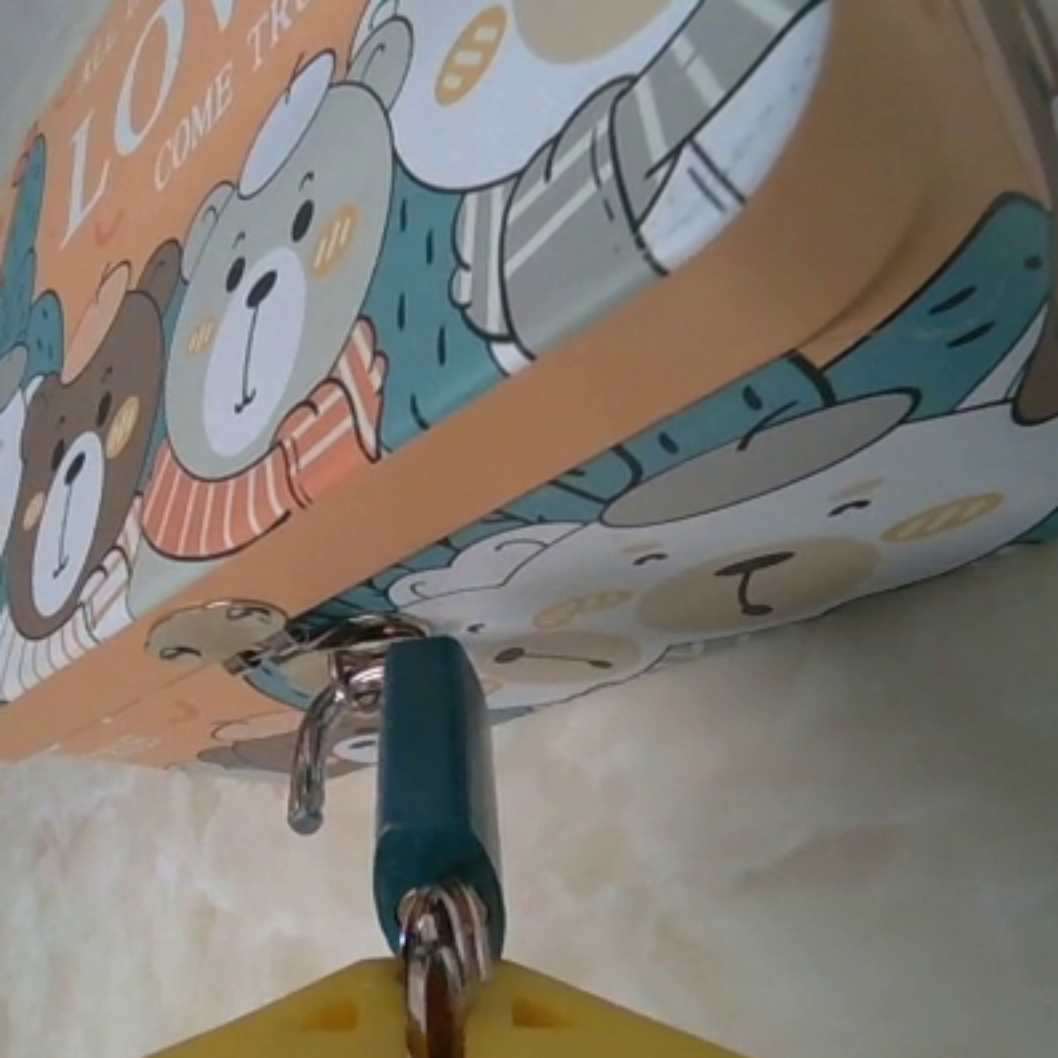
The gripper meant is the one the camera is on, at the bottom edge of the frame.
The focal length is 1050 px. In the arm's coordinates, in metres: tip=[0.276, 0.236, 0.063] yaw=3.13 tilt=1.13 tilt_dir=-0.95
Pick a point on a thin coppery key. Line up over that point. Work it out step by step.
Thin coppery key: at (427, 1056)
Going straight down, the gripper lands at: (785, 1012)
Error right in the picture: about 0.009 m, after correcting for the viewing angle (in raw pixels, the point is left of the landing spot)
Error up in the picture: about -0.003 m
Picture right, in the arm's axes = (cos(yaw), sin(yaw)) = (cos(3.13), sin(3.13)) = (-1.000, 0.012)
Picture up, in the arm's axes = (-sin(yaw), cos(yaw)) = (-0.012, -1.000)
Move = error right * picture right + error up * picture up = 0.009 * (-1.000, 0.012) + (-0.003) * (-0.012, -1.000) = (-0.009, 0.003) m
New position = tip + move = (0.276, 0.236) + (-0.009, 0.003) = (0.267, 0.239) m
Length of the move = sqrt((-0.009)^2 + 0.003^2) = 0.009 m
Lined up before the move (within 0.02 m)? 0.009 < 0.02, so yes
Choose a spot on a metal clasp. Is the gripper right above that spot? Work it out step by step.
Metal clasp: at (275, 638)
Going straight down, the gripper lands at: (785, 1012)
Error right in the picture: about -0.024 m
Error up in the picture: about 0.042 m
Picture right, in the arm's axes = (cos(yaw), sin(yaw)) = (cos(3.13), sin(3.13)) = (-1.000, 0.012)
Picture up, in the arm's axes = (-sin(yaw), cos(yaw)) = (-0.012, -1.000)
Move = error right * picture right + error up * picture up = -0.024 * (-1.000, 0.012) + 0.042 * (-0.012, -1.000) = (0.023, -0.042) m
New position = tip + move = (0.276, 0.236) + (0.023, -0.042) = (0.299, 0.194) m
Length of the move = sqrt(0.023^2 + (-0.042)^2) = 0.048 m
Lined up (within 0.02 m)? 0.048 >= 0.02, so no
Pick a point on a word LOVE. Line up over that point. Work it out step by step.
Word LOVE: at (115, 193)
Going straight down, the gripper lands at: (785, 1012)
Error right in the picture: about -0.049 m
Error up in the picture: about 0.117 m
Picture right, in the arm's axes = (cos(yaw), sin(yaw)) = (cos(3.13), sin(3.13)) = (-1.000, 0.012)
Picture up, in the arm's axes = (-sin(yaw), cos(yaw)) = (-0.012, -1.000)
Move = error right * picture right + error up * picture up = -0.049 * (-1.000, 0.012) + 0.117 * (-0.012, -1.000) = (0.048, -0.118) m
New position = tip + move = (0.276, 0.236) + (0.048, -0.118) = (0.324, 0.118) m
Length of the move = sqrt(0.048^2 + (-0.118)^2) = 0.127 m
Lined up before the move (within 0.02 m)? 0.127 >= 0.02, so no
